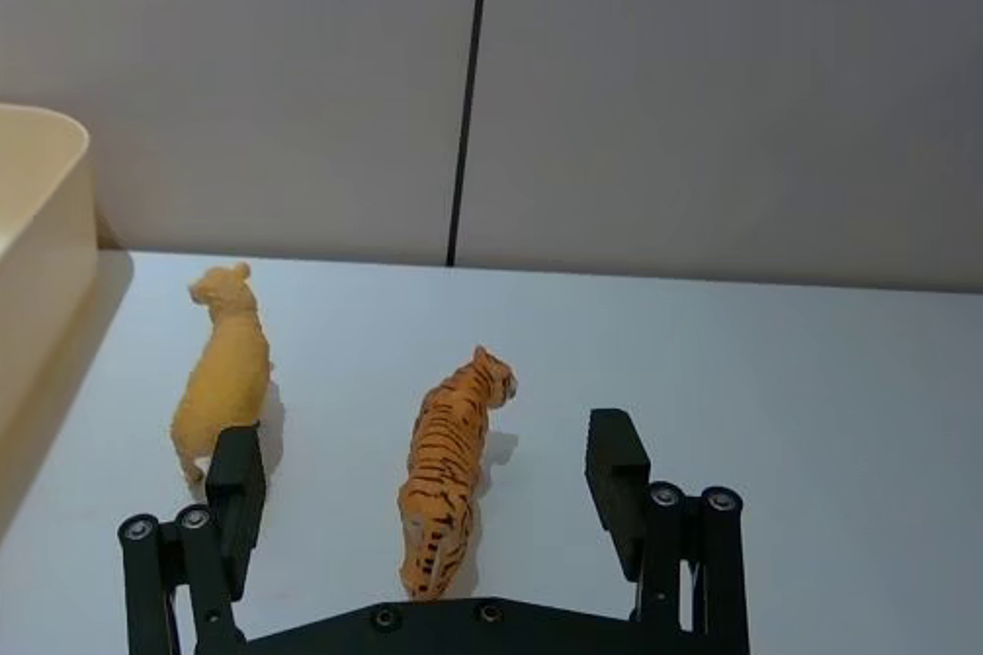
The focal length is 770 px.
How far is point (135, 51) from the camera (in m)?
0.372
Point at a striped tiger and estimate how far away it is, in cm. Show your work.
Pixel: (442, 464)
Endpoints: (407, 462), (481, 482)
Apparent span = √((481 - 407)² + (482 - 462)²) = 77 px
Real span ≈ 2.6 cm
Depth = focal length × real span / apparent span = 770 × 2.6 / 77 = 26.0 cm
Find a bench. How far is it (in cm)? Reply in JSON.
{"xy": [800, 397], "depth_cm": 36.9}
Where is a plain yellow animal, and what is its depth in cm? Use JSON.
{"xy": [227, 366], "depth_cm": 27.8}
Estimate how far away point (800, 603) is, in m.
0.276
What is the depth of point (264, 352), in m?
0.295
